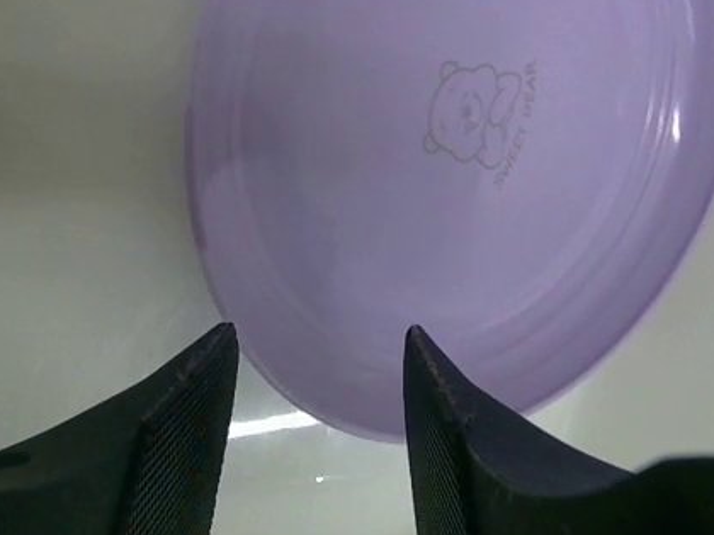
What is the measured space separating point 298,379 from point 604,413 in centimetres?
16.1

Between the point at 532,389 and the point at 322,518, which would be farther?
the point at 532,389

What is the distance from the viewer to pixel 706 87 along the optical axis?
0.831ft

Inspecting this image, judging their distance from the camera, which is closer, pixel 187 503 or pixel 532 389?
pixel 187 503

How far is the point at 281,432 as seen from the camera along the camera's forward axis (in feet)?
0.708

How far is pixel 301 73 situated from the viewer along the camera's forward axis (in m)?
0.177

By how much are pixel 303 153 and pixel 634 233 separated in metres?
0.148

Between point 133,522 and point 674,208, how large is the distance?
0.247 metres

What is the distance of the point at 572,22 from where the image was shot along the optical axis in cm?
21.6

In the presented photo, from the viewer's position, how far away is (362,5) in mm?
179

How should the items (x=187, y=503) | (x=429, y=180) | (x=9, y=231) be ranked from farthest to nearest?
(x=429, y=180) > (x=9, y=231) > (x=187, y=503)

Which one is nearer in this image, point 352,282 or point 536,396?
point 352,282

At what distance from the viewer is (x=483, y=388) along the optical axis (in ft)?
0.826

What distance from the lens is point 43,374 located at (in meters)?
0.171

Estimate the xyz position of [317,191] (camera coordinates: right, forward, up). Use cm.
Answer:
(-1.2, 19.2, 2.2)

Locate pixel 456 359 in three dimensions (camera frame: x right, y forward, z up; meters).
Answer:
(0.036, 0.241, -0.033)

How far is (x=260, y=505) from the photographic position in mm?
222

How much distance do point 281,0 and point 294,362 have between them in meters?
0.106

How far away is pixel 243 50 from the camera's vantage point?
16.7cm

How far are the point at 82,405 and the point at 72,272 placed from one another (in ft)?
0.127

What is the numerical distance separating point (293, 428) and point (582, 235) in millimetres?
128

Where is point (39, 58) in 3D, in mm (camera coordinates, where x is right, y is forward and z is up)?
(-70, 145, 46)

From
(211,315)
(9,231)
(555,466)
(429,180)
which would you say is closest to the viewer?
(555,466)
